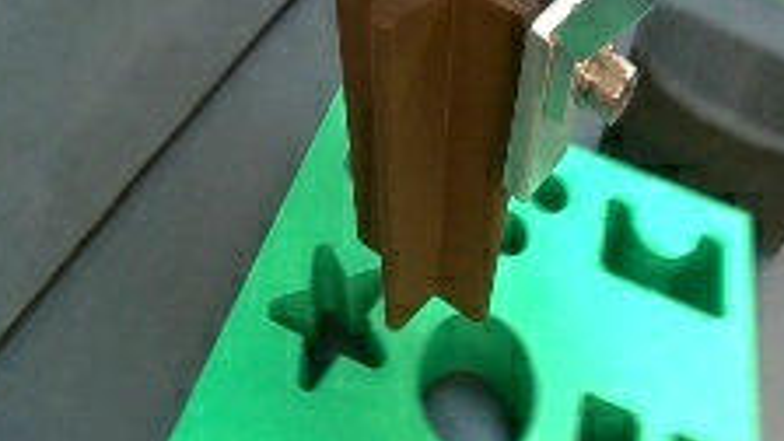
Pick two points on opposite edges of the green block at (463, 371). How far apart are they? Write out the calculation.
Actual size ≈ 24.6 cm
Edge pixels: (208, 371), (754, 371)
Size in the image = 754 − 208 = 546 px
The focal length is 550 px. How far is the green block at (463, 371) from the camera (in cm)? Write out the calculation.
Depth = focal length × actual size ÷ size in the image = 550 × 24.6 ÷ 546 = 24.8 cm
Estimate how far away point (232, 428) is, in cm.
22.5
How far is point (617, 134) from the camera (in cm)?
35.5
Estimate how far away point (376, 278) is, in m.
0.266
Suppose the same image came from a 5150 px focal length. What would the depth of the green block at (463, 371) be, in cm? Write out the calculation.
Depth = focal length × actual size ÷ size in the image = 5150 × 24.6 ÷ 546 = 232.0 cm
